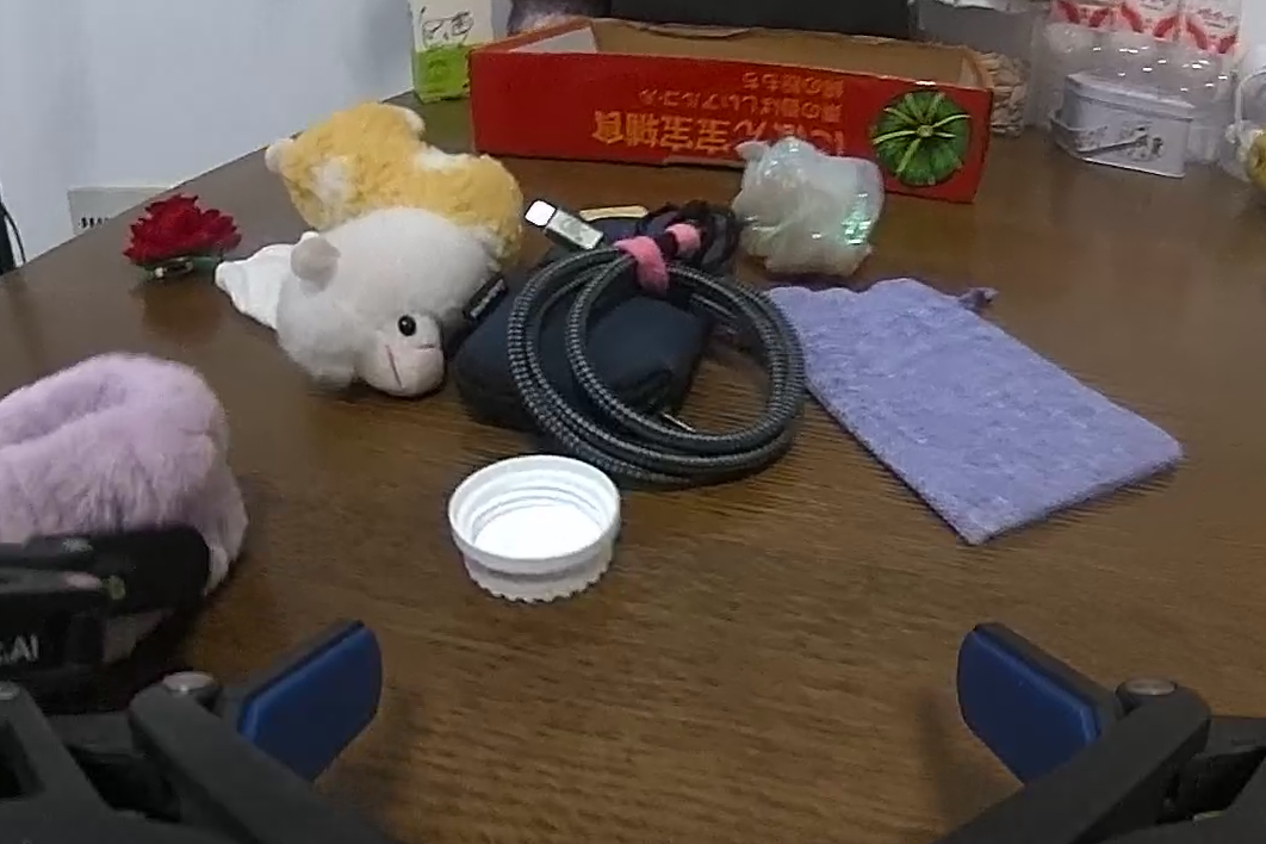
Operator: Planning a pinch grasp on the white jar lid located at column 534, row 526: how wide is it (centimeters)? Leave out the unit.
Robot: 4.0
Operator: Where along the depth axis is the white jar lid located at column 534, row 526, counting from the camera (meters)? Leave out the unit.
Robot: 0.207
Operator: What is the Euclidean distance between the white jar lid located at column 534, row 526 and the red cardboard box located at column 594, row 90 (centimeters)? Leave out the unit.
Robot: 38.9
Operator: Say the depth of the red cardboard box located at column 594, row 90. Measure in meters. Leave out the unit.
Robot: 0.521
